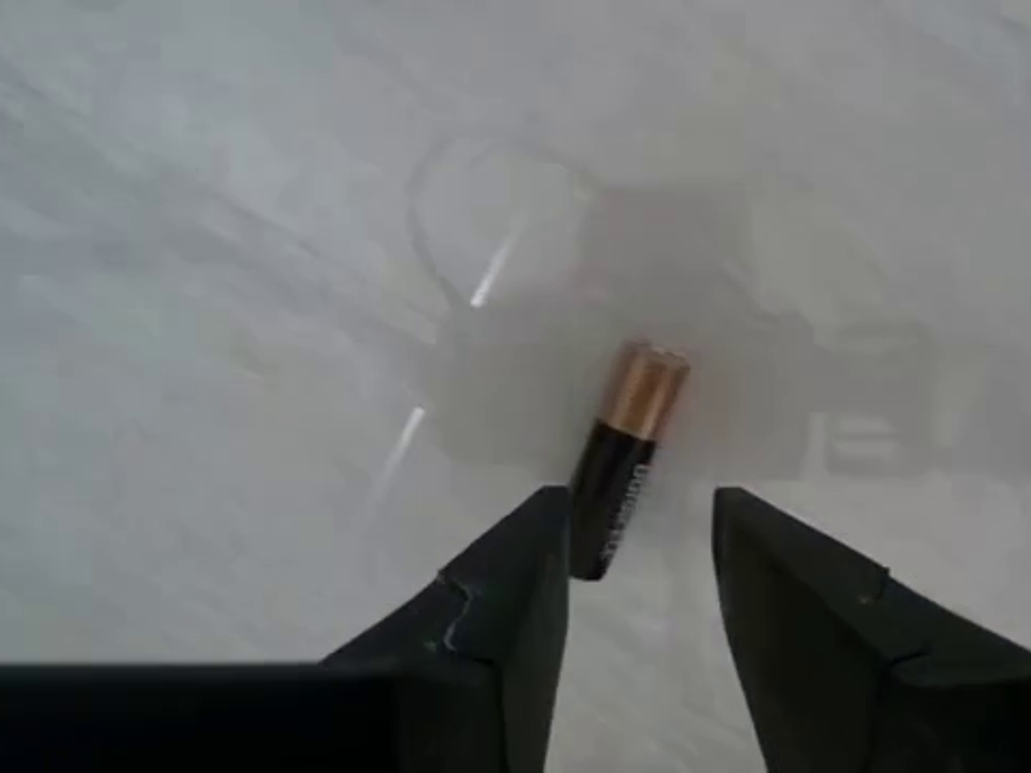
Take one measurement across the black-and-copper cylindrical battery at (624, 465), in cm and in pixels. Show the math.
True size ~ 1.4 cm
Opposite edges: (585, 450), (647, 474)
Size in the image = sqrt((647 - 585)**2 + (474 - 450)**2) = 66 px
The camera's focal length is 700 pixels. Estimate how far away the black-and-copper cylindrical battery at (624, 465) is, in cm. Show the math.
Depth = focal length * true size / size in the image = 700 * 1.4 / 66 = 14.8 cm
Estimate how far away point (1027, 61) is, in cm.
12.6
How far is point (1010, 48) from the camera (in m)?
0.13
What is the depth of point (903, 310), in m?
0.14
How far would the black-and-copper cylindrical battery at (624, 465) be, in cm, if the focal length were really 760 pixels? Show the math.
Depth = focal length * true size / size in the image = 760 * 1.4 / 66 = 16.1 cm
